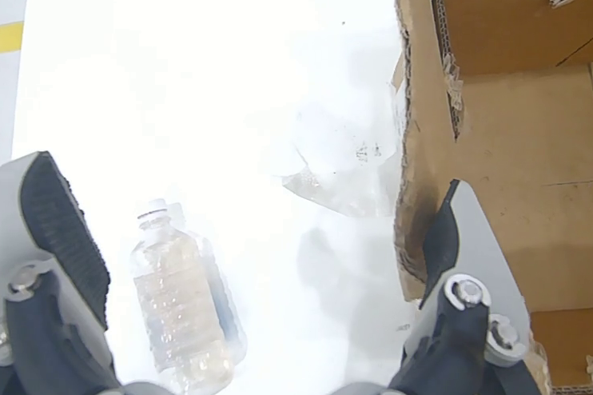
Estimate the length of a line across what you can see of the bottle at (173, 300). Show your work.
True size ≈ 6.9 cm
Edge pixels: (142, 310), (211, 290)
Size in pixels = √((211 − 142)² + (310 − 290)²) = 72 px
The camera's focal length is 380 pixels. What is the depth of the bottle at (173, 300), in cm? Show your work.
Distance = focal length × true size / size in pixels = 380 × 6.9 / 72 = 36.4 cm
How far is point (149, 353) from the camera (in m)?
0.39
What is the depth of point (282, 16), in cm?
41.6
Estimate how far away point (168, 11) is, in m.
0.44
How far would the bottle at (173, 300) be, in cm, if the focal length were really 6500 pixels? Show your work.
Distance = focal length × true size / size in pixels = 6500 × 6.9 / 72 = 622.9 cm
